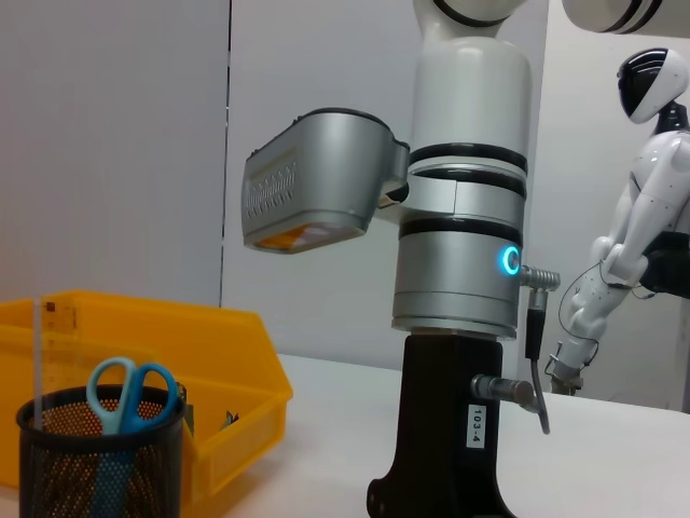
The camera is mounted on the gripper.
Point (28,116) sits deeper in the scene than point (433,447), by 0.237 meters.
The Euclidean distance from point (386,309) to point (629,467) measures 0.349 meters.
The segment joining point (28,116) and point (433,447) has a length of 0.445 meters.
Judging by eye, point (386,309) is 0.833 meters from the camera.
